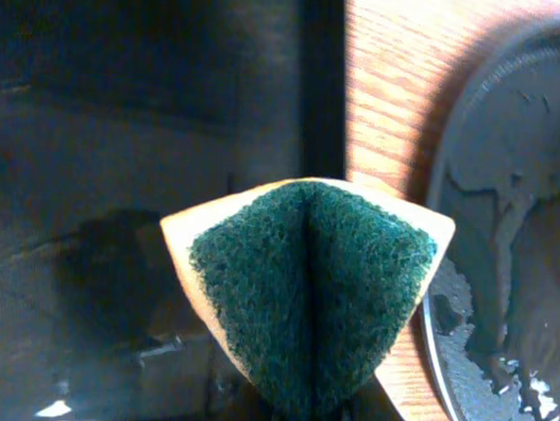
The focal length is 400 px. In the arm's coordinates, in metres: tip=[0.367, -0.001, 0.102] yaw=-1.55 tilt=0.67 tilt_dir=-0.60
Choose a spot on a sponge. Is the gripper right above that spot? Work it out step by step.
Sponge: at (308, 254)
Spot straight below the gripper: (212, 300)
Offset right in the picture ≈ -0.009 m (as if seen from straight overhead; perspective puts the point's pixel right of the landing spot)
Offset up in the picture ≈ 0.025 m
Picture right, in the arm's axes = (cos(yaw), sin(yaw)) = (cos(-1.55), sin(-1.55)) = (0.021, -1.000)
Picture up, in the arm's axes = (-sin(yaw), cos(yaw)) = (1.000, 0.021)
Move = offset right * picture right + offset up * picture up = -0.009 * (0.021, -1.000) + 0.025 * (1.000, 0.021) = (0.025, 0.010) m
Goal = tip + move = (0.367, -0.001) + (0.025, 0.010) = (0.392, 0.009) m
Distance to move = sqrt(0.025^2 + 0.010^2) = 0.027 m
Lined up (within 0.02 m)? 0.027 >= 0.02, so no
